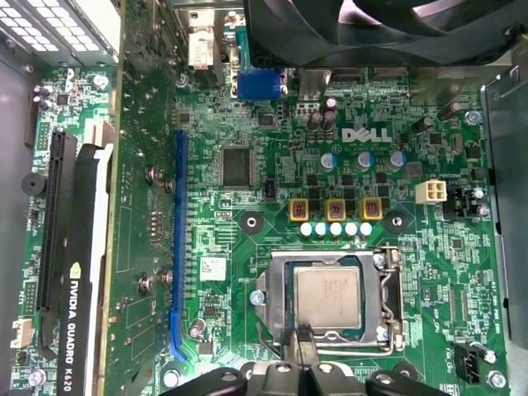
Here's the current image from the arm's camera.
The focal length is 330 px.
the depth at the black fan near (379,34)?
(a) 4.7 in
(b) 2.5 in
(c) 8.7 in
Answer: a
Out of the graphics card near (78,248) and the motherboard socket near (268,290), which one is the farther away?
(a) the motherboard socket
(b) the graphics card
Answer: a
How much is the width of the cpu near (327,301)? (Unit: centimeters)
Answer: 3.1 cm.
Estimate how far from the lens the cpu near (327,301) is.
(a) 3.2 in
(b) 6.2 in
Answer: b
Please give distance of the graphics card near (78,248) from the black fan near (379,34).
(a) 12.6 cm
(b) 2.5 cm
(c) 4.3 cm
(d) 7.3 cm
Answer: a
